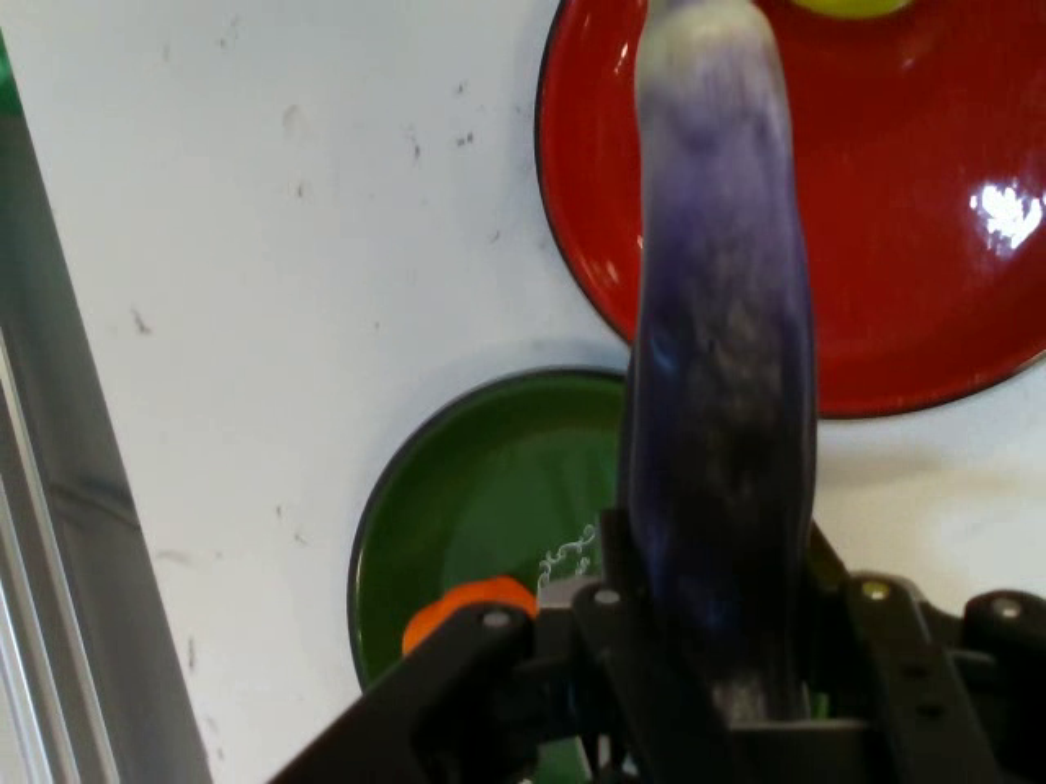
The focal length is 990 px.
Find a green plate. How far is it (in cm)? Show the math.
Pixel: (499, 485)
Endpoints: (434, 417), (515, 577)
Size in the image = √((515 - 434)² + (577 - 417)²) = 179 px
Real size ≈ 8.6 cm
Distance from the camera = focal length · real size / size in the image = 990 · 8.6 / 179 = 47.6 cm
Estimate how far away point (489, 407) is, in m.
0.443
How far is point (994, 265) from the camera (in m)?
0.387
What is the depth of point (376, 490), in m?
0.460
